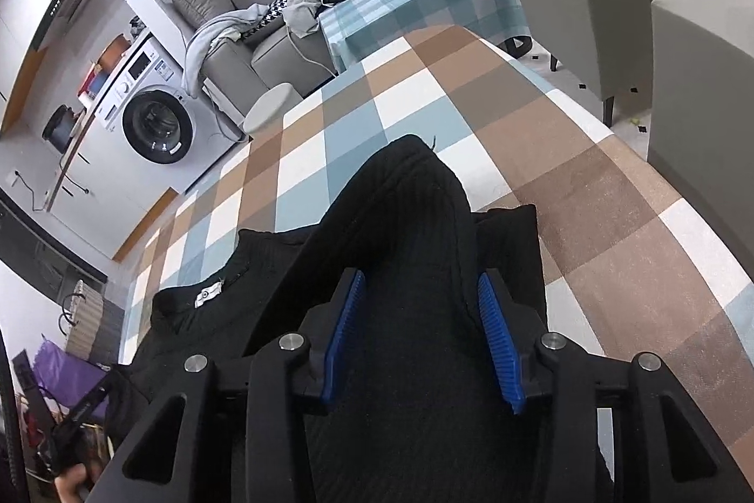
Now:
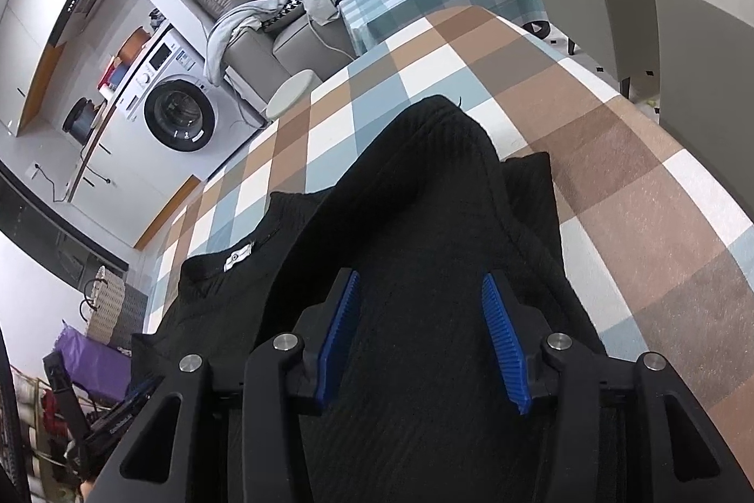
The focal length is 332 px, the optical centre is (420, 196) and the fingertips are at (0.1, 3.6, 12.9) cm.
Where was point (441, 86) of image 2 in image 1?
[418, 118]
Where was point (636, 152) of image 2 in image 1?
[630, 202]
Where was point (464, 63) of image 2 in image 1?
[443, 91]
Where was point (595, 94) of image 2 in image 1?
[586, 133]
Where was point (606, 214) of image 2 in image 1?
[596, 275]
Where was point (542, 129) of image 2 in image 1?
[529, 173]
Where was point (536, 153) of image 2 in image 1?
[521, 206]
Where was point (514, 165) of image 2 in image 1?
[497, 220]
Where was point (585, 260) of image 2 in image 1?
[572, 326]
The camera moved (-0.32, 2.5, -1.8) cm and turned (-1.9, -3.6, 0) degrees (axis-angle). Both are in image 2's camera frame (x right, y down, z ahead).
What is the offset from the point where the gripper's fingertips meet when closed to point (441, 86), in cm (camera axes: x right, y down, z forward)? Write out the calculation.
Match in image 1: (418, 118)
Lens distortion: too large to triangulate
Estimated depth ≈ 30.1 cm
Right of the camera ≈ 2.0 cm
Down from the camera ≈ -10.4 cm
Offset = (right, down, depth) − fingertips = (2.0, -10.4, 30.1) − (0.1, 3.6, 12.9) = (1.9, -14.0, 17.2) cm
Between the fingers? no
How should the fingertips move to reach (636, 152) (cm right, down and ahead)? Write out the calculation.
Match in image 1: (630, 202)
Lens distortion: too large to triangulate
Estimated depth ≈ 16.8 cm
Right of the camera ≈ 13.0 cm
Down from the camera ≈ -2.7 cm
Offset = (right, down, depth) − fingertips = (13.0, -2.7, 16.8) − (0.1, 3.6, 12.9) = (12.9, -6.3, 3.9) cm
Between the fingers? no
